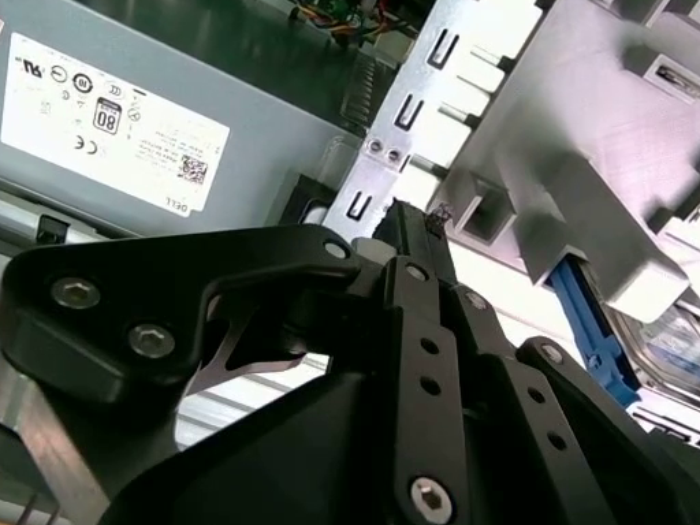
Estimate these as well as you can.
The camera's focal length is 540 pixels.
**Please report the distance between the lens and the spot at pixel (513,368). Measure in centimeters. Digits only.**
9.9

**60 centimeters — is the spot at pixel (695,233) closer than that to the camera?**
yep

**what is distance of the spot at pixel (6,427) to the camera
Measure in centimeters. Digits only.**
8.1

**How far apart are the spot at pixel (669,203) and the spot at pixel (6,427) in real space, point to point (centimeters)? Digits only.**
39.3

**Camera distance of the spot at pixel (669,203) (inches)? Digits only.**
14.2

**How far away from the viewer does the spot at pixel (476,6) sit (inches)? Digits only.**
6.2

